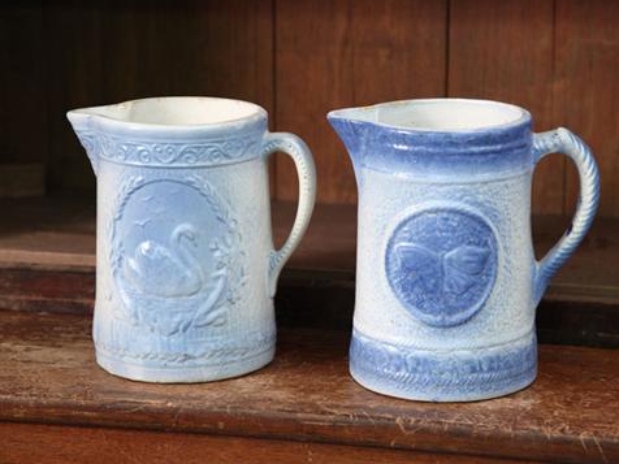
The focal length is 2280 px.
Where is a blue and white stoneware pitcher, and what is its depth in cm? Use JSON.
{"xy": [450, 244], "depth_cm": 164.1}
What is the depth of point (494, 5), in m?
2.028
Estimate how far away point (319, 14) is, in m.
2.073
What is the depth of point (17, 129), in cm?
215.5
